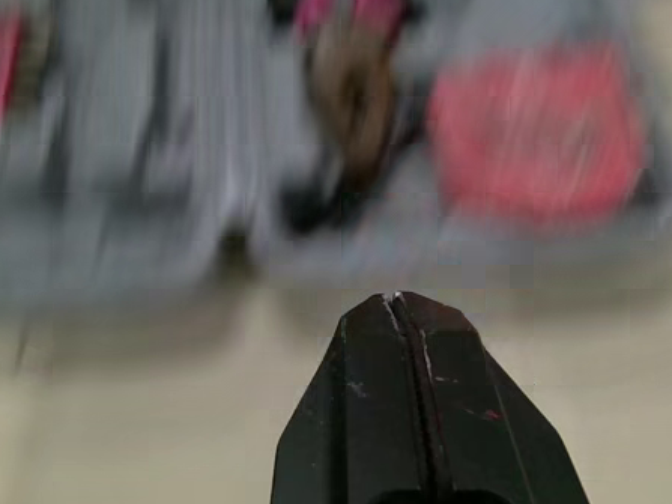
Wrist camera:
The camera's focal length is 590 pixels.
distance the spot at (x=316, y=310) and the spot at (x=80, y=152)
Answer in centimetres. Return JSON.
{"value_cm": 8.6}

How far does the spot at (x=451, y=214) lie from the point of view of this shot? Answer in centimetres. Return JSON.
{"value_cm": 16.3}

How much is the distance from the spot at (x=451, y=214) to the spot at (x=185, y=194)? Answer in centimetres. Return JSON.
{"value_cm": 7.4}

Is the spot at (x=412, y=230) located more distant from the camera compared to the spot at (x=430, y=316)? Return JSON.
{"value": true}

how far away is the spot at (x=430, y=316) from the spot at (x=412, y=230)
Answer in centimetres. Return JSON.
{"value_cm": 9.0}

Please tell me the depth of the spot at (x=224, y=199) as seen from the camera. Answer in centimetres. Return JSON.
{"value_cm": 16.4}

